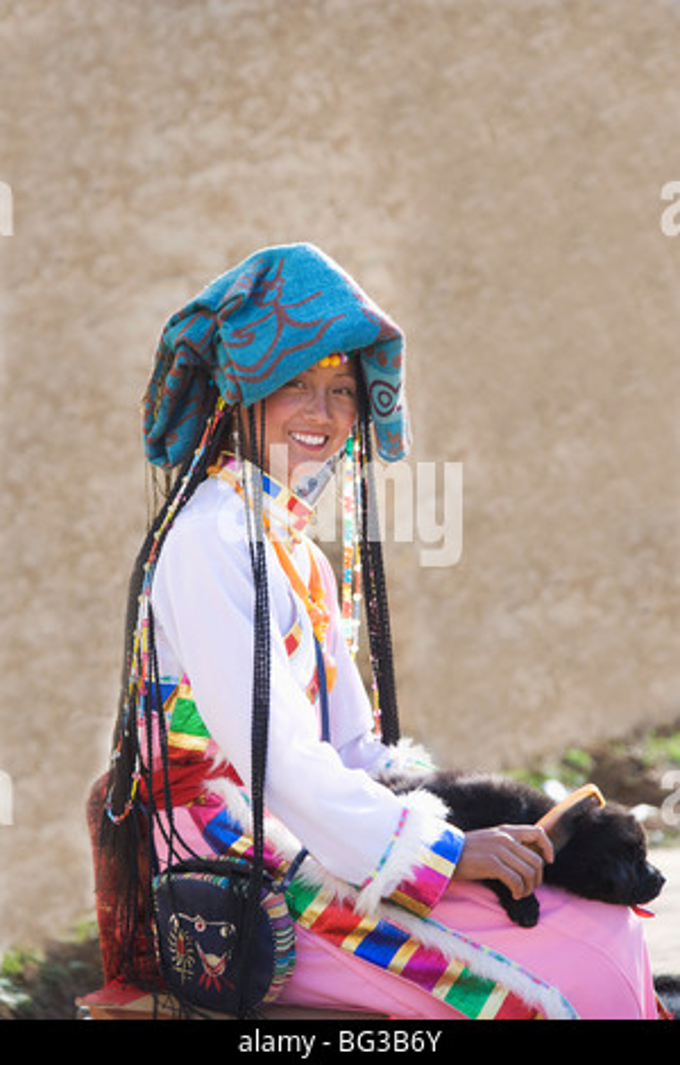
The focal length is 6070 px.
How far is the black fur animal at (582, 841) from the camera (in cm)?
719.2
